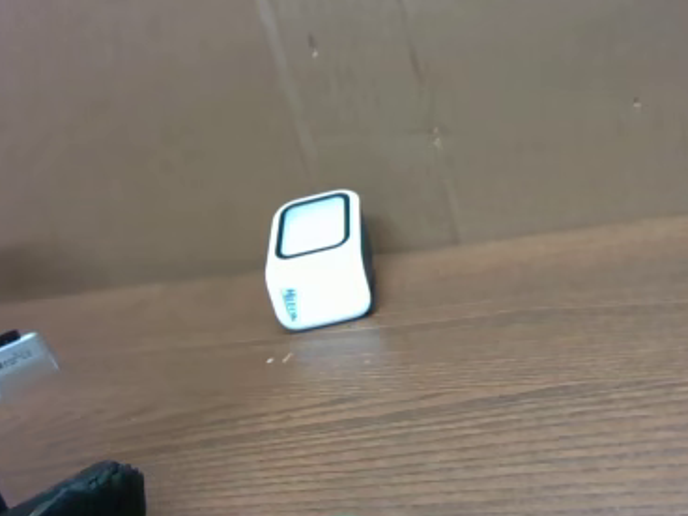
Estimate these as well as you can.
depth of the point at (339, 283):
54 cm
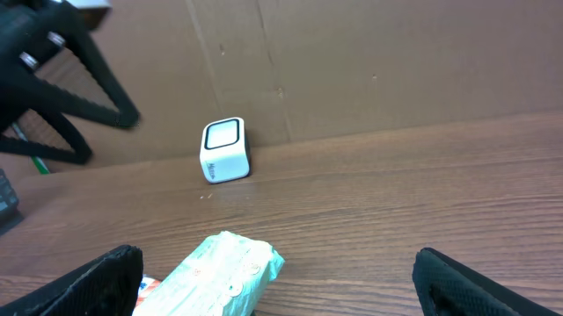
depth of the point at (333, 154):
55 cm
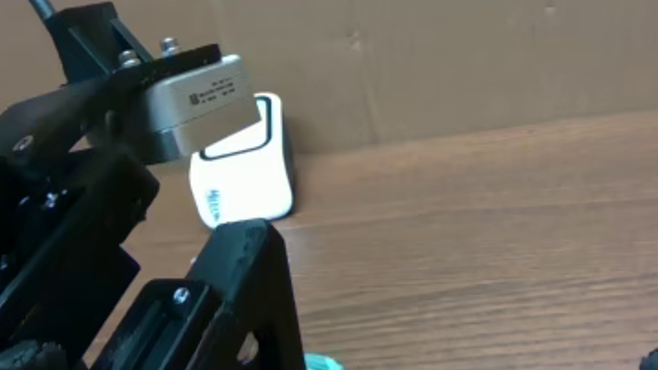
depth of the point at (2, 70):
76 cm
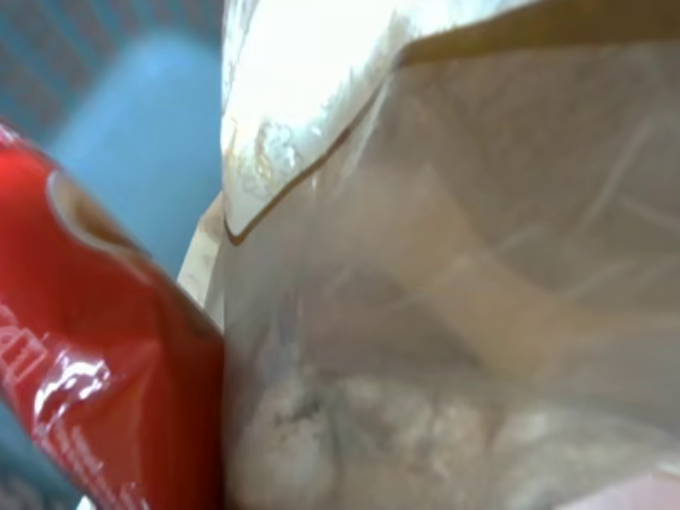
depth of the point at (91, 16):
48 cm
